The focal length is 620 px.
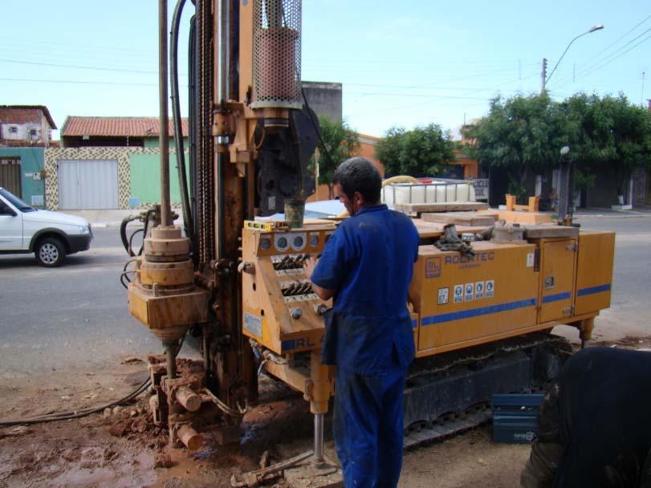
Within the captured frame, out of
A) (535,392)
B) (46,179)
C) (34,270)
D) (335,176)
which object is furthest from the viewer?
(46,179)

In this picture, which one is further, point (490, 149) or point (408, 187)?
point (490, 149)

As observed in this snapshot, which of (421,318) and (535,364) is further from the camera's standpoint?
(535,364)

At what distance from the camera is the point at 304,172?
436 cm

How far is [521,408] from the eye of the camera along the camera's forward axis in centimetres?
468

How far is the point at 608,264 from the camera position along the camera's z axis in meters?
5.72

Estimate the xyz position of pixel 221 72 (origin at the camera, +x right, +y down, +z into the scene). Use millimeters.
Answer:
(-691, -1144, 4137)

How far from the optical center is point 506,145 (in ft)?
90.3

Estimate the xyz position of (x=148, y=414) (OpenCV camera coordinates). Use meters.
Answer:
(-1.37, 1.31, 4.77)

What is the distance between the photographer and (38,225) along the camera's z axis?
461 inches

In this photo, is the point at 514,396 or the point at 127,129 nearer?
the point at 514,396

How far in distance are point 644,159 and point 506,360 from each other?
93.0 feet

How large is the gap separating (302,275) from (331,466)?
1.19 meters

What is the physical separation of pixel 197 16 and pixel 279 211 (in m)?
1.51

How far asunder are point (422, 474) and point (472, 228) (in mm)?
2039

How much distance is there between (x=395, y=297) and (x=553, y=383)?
1.05 metres

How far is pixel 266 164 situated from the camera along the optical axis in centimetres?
425

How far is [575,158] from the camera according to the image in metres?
26.2

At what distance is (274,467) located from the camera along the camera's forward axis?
3.80 metres

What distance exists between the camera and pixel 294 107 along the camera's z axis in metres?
3.80

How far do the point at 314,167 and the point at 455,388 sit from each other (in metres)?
2.07

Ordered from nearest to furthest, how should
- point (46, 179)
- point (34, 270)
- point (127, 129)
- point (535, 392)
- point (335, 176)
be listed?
1. point (335, 176)
2. point (535, 392)
3. point (34, 270)
4. point (46, 179)
5. point (127, 129)

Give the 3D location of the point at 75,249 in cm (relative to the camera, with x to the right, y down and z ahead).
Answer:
(-480, 10, 1188)
